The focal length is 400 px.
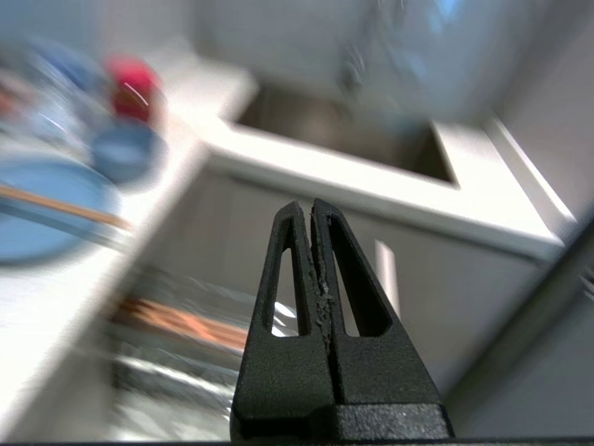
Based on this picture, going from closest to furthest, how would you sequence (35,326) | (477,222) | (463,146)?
(35,326), (477,222), (463,146)

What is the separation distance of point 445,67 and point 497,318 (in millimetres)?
744

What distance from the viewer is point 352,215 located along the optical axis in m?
0.77

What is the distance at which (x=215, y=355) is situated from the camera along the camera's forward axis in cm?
74.6

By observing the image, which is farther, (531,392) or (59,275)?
(531,392)

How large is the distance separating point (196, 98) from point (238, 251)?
360 millimetres

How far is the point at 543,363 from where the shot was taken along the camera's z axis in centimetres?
83.4

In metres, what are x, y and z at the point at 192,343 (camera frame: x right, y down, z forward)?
(-0.198, 0.228, 0.739)

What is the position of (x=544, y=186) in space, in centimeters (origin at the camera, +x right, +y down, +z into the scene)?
(50.3, -7.5, 83.8)

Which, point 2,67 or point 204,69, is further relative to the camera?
point 204,69

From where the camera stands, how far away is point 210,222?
82.2 cm

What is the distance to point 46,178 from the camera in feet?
1.75

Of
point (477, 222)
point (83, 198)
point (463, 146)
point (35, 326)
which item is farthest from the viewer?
point (463, 146)

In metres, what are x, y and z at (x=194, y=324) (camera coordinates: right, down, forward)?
(-0.198, 0.195, 0.751)

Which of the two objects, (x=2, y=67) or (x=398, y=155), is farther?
(x=398, y=155)

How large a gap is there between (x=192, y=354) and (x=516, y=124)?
97.2 cm

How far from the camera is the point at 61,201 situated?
51.1 centimetres

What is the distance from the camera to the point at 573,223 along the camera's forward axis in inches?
29.04

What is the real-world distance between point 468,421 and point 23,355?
104.1 cm

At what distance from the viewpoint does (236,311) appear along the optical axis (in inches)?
38.58

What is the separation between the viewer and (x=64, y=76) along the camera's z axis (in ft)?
2.06

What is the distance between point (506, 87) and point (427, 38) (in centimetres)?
27.4

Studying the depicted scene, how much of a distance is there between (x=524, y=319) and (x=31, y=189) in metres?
0.95
